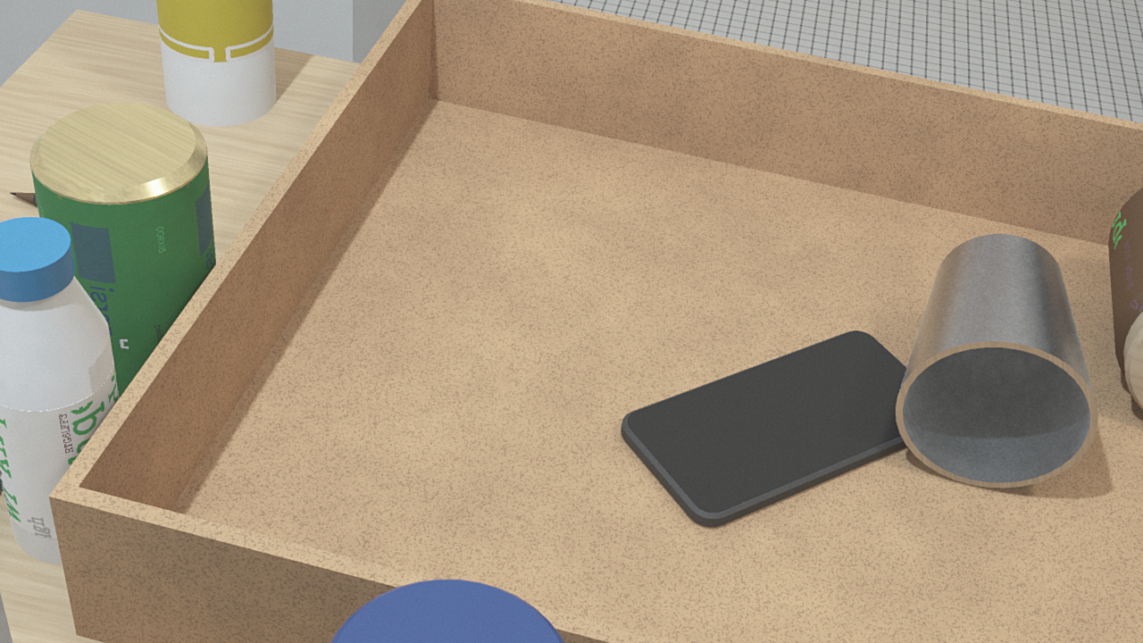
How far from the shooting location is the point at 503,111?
2.698ft

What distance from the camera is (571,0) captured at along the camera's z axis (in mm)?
2485

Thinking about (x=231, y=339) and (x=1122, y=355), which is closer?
(x=231, y=339)

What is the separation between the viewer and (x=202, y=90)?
0.778 metres

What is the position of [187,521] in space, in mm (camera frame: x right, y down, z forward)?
(-127, 66, 485)

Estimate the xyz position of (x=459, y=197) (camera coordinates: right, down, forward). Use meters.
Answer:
(-0.058, -0.064, 0.759)

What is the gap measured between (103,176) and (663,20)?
78.68 inches

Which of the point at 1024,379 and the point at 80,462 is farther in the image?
the point at 1024,379

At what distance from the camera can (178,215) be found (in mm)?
560

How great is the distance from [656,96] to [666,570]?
30.5 cm

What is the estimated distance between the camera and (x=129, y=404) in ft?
1.717

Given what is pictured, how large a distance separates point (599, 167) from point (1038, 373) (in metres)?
0.260

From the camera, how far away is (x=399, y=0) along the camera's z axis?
183.3 centimetres

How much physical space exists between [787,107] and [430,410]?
27.2cm

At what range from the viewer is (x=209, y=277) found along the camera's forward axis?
1.905 feet

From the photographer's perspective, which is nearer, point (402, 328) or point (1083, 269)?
point (402, 328)

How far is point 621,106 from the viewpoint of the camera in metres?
0.802
